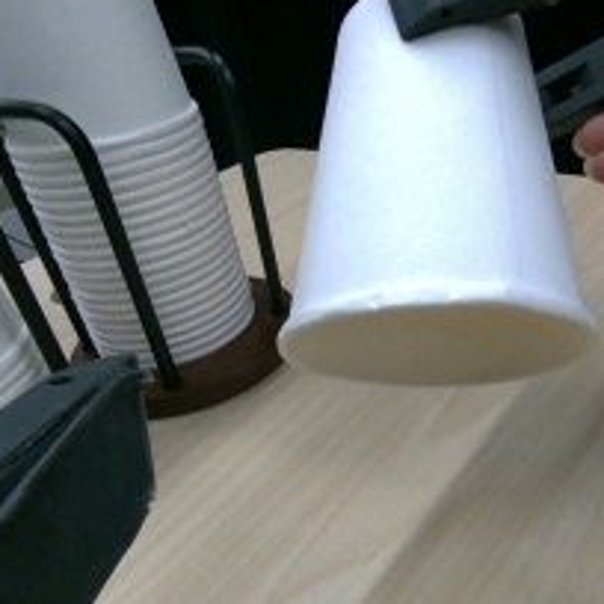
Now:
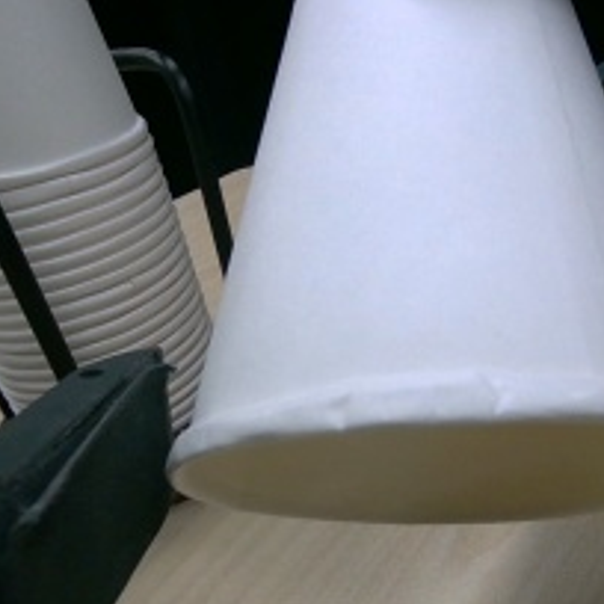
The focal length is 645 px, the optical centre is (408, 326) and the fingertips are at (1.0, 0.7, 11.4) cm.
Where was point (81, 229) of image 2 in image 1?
[152, 184]
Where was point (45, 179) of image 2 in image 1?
[128, 144]
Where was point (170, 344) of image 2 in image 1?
[215, 278]
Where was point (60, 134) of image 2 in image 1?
[137, 111]
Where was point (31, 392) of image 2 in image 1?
[108, 313]
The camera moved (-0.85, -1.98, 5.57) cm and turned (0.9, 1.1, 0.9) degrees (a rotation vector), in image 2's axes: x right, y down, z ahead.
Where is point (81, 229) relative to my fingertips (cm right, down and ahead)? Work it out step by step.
Match in image 1: (152, 184)
Lens distortion: small
Corrected for the turn = (152, 184) rotated by (-0.9, -1.1, -0.9) degrees = (136, 198)
Disparity in x = 136 - 81 = 55 px
Pixels from centre = 136 - 408 = -272 px
Depth = (focal length * move right - pixels from centre * move ahead) / disparity = (645 * (-0.85) - (-272) * 5.57) / 55 = (-548.25 - (-1515.04)) / 55 = 966.79 / 55 = 17.6 cm
Right of the camera = (x - centre x) * depth / focal length = (81 - 408) * 17.6 / 645 = -8.9 cm
Down from the camera = (y - centre y) * depth / focal length = (229 - 326) * 17.6 / 645 = -2.6 cm
From the fingertips = (right, down, depth) - fingertips = (-8.9, -2.6, 17.6) - (1.0, 0.7, 11.4) = (-9.9, -3.3, 6.2) cm
If I closed now, would that point be between the fingertips? no
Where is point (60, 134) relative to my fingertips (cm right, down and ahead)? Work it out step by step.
Match in image 1: (137, 111)
Lens distortion: small
Corrected for the turn = (137, 111) rotated by (-0.9, -1.1, -0.9) degrees = (120, 125)
Disparity in x = 120 - 60 = 60 px
Pixels from centre = 120 - 408 = -288 px
Depth = (focal length * move right - pixels from centre * move ahead) / disparity = (645 * (-0.85) - (-288) * 5.57) / 60 = (-548.25 - (-1604.16)) / 60 = 1055.91 / 60 = 17.6 cm
Right of the camera = (x - centre x) * depth / focal length = (60 - 408) * 17.6 / 645 = -9.5 cm
Down from the camera = (y - centre y) * depth / focal length = (134 - 326) * 17.6 / 645 = -5.2 cm
From the fingertips = (right, down, depth) - fingertips = (-9.5, -5.2, 17.6) - (1.0, 0.7, 11.4) = (-10.5, -5.9, 6.2) cm
If I closed now, would that point be between the fingertips? no
